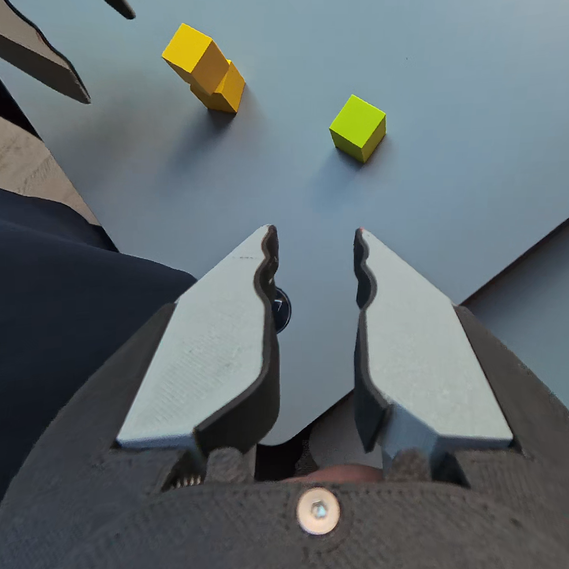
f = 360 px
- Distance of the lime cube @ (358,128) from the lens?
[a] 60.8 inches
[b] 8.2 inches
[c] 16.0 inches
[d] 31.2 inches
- b
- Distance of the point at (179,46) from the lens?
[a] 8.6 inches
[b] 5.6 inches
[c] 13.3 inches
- a
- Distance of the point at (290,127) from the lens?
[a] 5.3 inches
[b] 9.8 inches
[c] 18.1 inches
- b
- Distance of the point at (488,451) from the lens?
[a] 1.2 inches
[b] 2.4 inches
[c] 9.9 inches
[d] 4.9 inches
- b
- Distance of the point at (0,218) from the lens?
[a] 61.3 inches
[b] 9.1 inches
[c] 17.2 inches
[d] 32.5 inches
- b
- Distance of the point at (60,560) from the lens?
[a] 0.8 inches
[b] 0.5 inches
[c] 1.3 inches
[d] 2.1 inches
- d
